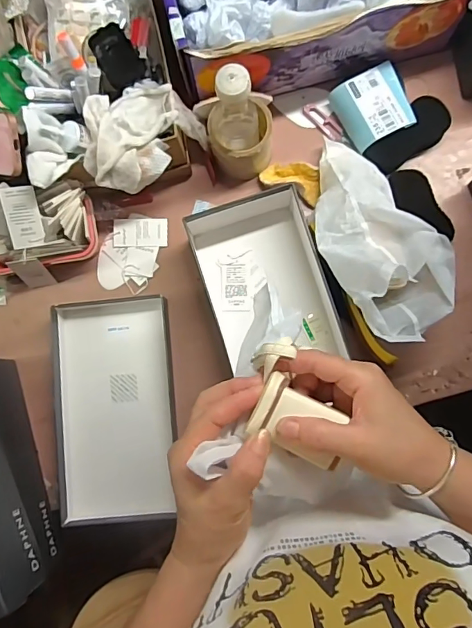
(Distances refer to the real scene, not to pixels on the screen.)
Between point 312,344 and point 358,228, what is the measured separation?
17.2cm

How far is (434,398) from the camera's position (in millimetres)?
639

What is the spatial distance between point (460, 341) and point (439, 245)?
6.75 inches

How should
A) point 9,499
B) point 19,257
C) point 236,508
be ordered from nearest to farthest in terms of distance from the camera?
point 236,508
point 9,499
point 19,257

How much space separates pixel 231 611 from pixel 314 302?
45.6 cm

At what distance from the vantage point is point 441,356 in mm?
639

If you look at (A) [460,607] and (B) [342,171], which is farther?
(B) [342,171]

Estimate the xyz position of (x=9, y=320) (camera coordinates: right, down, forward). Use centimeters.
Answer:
(-34.0, 1.0, 68.9)

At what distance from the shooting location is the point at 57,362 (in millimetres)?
654

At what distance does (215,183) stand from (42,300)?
0.313m

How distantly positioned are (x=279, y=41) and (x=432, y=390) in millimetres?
500

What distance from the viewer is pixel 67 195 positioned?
0.607 m

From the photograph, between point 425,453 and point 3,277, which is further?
point 3,277

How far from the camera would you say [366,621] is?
0.244 m

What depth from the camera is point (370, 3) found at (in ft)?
1.872

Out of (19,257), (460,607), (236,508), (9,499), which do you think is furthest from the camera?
(19,257)

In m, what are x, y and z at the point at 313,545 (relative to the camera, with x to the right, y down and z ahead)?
(0.054, 0.161, 0.320)

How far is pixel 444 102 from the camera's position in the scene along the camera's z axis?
2.219 ft

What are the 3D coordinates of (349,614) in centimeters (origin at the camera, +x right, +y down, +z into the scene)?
(6.2, 16.3, 24.9)

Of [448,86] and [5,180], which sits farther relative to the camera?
[448,86]

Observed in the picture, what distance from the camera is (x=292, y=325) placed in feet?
1.357

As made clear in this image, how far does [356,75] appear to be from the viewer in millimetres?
661

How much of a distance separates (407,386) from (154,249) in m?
0.412
